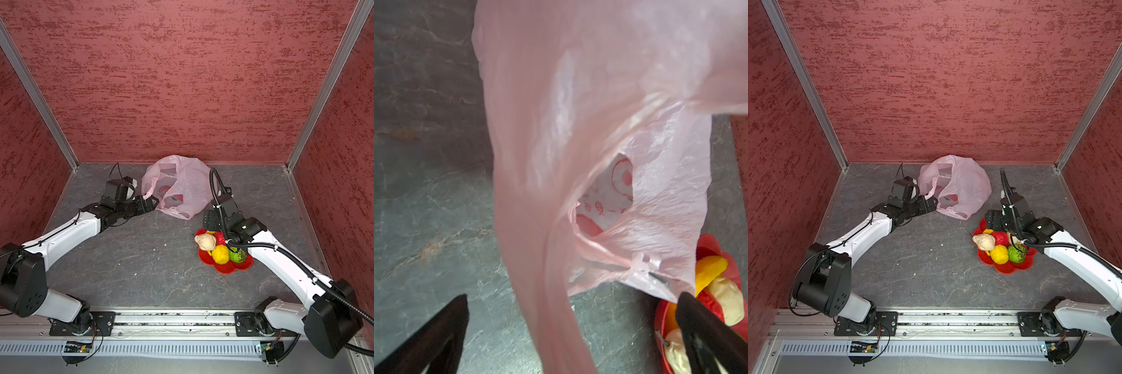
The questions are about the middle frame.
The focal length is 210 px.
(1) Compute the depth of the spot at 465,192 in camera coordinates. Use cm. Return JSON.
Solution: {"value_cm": 21.4}
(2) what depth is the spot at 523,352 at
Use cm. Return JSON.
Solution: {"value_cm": 21.5}
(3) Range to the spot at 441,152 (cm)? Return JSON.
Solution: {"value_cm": 20.9}
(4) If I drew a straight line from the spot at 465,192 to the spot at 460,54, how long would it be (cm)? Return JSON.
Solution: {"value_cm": 14.1}
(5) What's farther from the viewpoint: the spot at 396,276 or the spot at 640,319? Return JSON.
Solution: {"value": "spot at 640,319"}
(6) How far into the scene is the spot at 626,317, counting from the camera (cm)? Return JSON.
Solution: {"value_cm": 28.7}
